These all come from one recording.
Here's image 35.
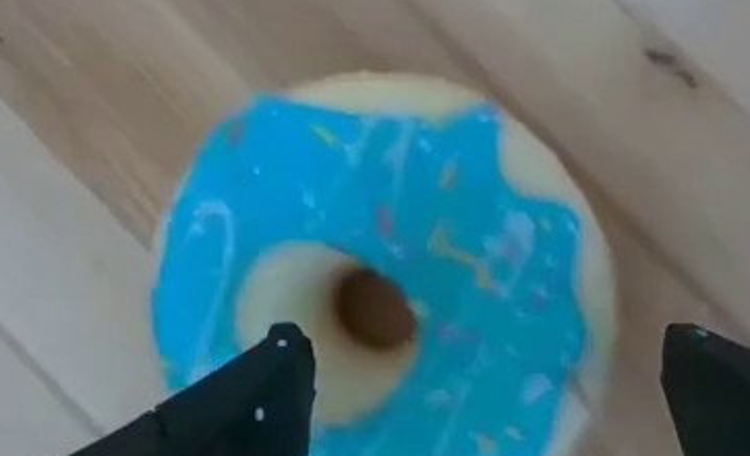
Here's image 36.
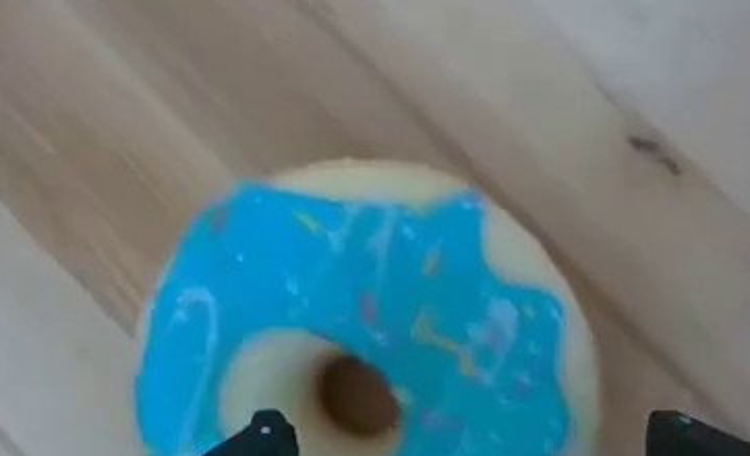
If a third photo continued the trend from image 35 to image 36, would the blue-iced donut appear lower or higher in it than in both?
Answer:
lower
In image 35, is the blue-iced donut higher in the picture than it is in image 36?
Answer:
yes
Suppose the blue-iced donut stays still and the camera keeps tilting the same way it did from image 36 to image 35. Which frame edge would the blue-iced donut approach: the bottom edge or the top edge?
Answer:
the top edge
